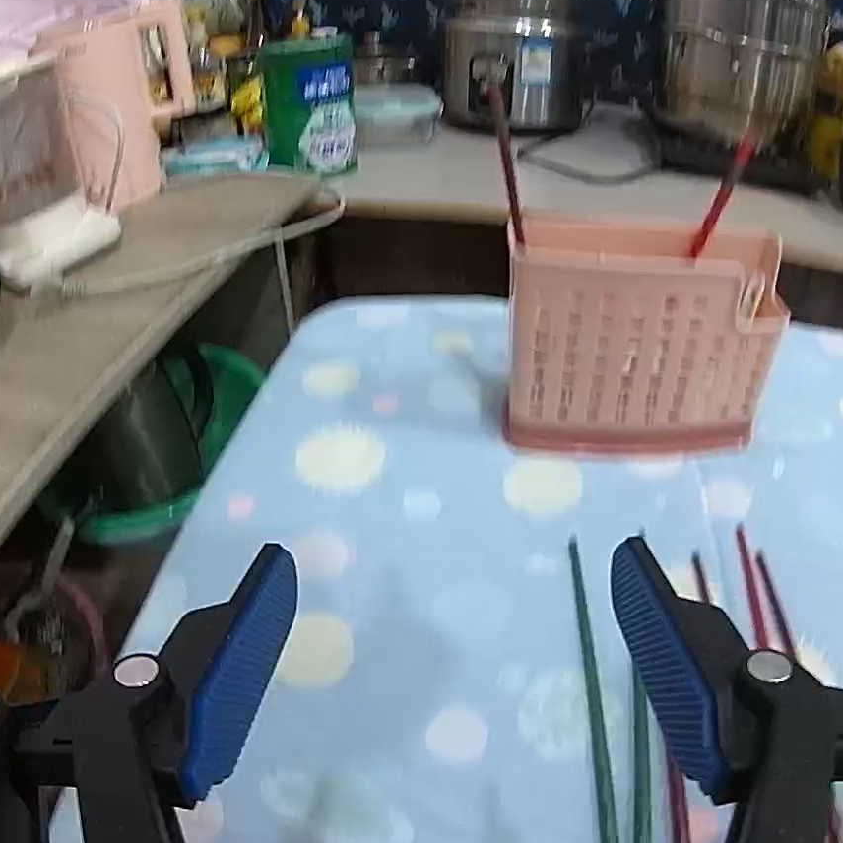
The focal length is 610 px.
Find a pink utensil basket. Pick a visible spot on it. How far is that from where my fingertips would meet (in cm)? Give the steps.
Where the fingertips would meet: pixel (449, 546), depth ≈ 13.1 cm
Pink utensil basket: pixel (638, 347), depth ≈ 35.6 cm
Ahead = object depth − fingertip depth = 35.6 − 13.1 = 22.5 cm
Right of the fingertips ≈ 11.4 cm
Down from the fingertips ≈ -6.0 cm
Straight-line distance = √(ahead² + right² + down²) = √(22.5² + 11.4² + (-6.0)²) = 25.9 cm
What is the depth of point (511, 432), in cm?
41.4
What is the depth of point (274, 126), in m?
0.701
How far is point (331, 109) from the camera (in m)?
0.697
